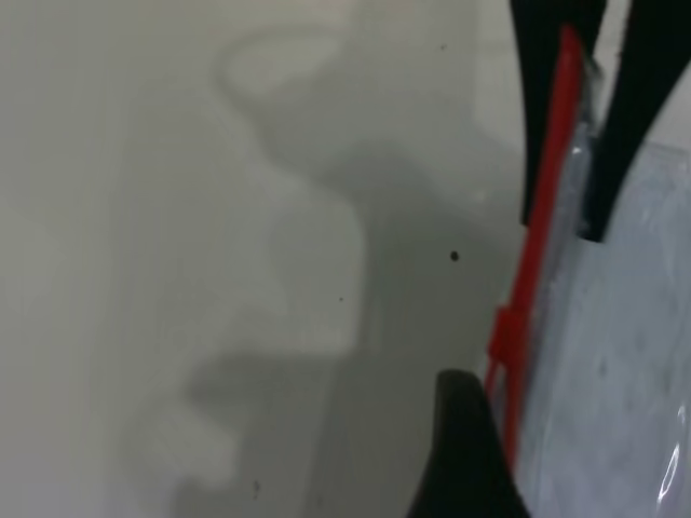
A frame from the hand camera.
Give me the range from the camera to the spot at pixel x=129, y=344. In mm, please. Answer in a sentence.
From where the picture was taken, the spot at pixel x=129, y=344 is about 305 millimetres away.
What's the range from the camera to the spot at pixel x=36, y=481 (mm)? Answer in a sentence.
From where the picture was taken, the spot at pixel x=36, y=481 is about 293 millimetres away.
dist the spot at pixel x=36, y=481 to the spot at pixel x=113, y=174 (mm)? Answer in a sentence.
The spot at pixel x=36, y=481 and the spot at pixel x=113, y=174 sit about 143 millimetres from each other.
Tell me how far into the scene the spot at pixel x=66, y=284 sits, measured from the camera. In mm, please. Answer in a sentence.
From the viewpoint of this photo, the spot at pixel x=66, y=284 is 307 millimetres away.
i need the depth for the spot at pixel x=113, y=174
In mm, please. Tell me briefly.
The depth of the spot at pixel x=113, y=174 is 318 millimetres.
